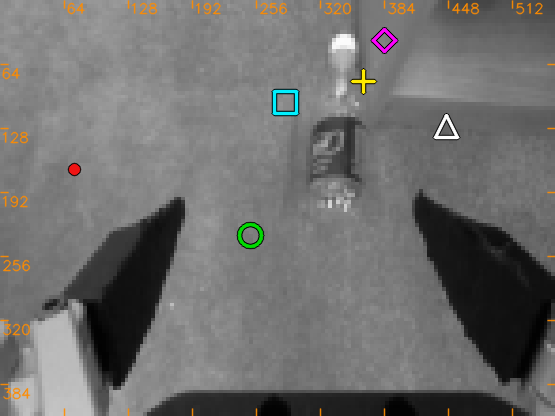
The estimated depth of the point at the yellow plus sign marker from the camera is 35.3cm.
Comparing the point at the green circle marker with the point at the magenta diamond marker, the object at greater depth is the point at the green circle marker.
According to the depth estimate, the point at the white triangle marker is 37.1cm from the camera.
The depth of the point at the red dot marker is 37.0cm.
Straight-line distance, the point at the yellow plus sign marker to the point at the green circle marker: 20.4cm.
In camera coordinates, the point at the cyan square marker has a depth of 38.6cm.
